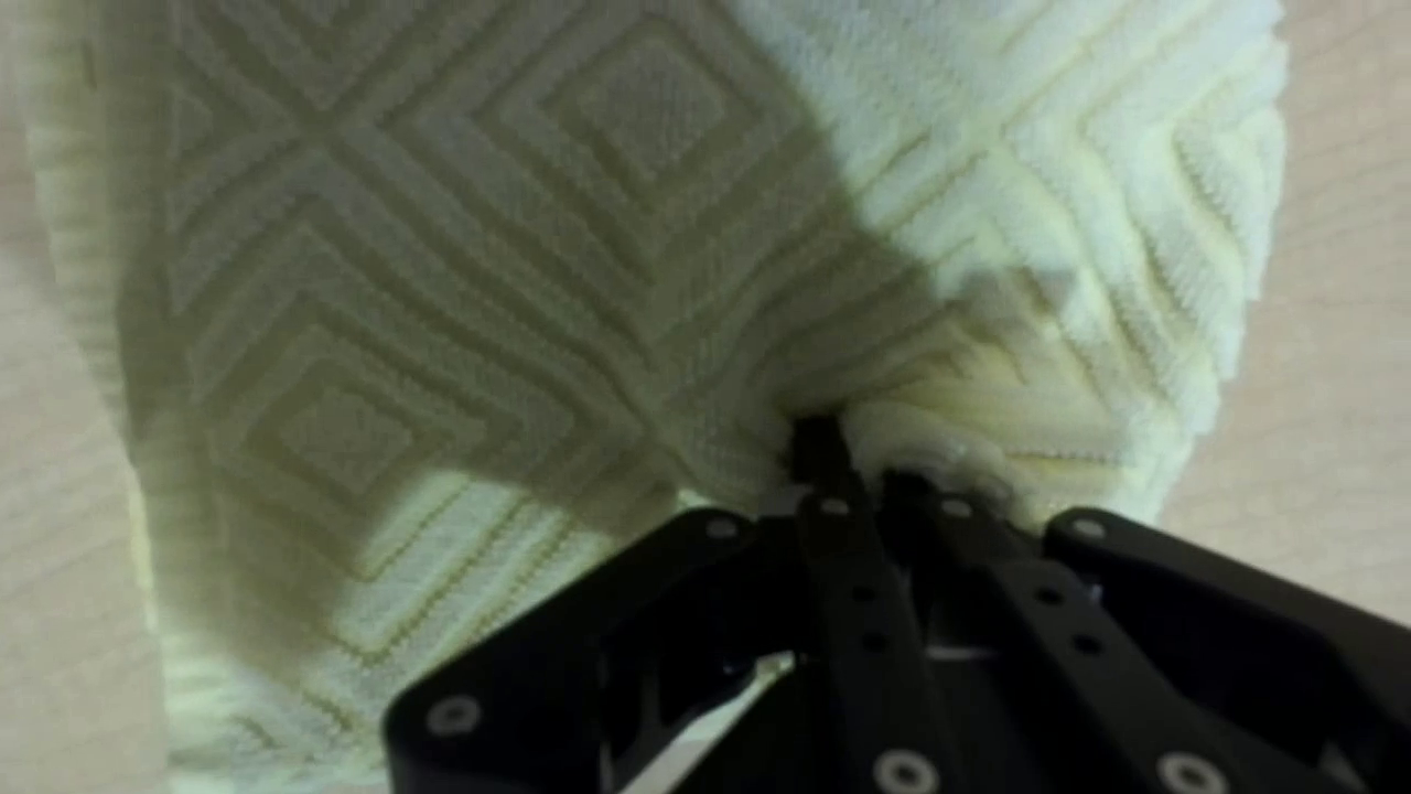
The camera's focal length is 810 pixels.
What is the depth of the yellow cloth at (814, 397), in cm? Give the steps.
Actual size ≈ 22.2 cm
Opposite edges: (107, 397), (1217, 397)
Size in the image = 1217 − 107 = 1110 px
Distance = focal length × actual size ÷ size in the image = 810 × 22.2 ÷ 1110 = 16.2 cm
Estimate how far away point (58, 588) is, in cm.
17.5
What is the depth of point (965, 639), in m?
0.111
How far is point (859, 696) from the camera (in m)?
0.079
